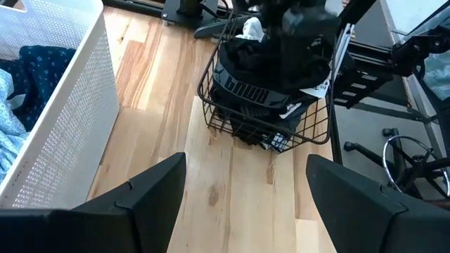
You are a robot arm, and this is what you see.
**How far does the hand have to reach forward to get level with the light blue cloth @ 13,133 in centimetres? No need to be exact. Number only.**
15

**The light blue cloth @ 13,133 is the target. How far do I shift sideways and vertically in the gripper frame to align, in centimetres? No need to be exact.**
26 to the left, then 4 down

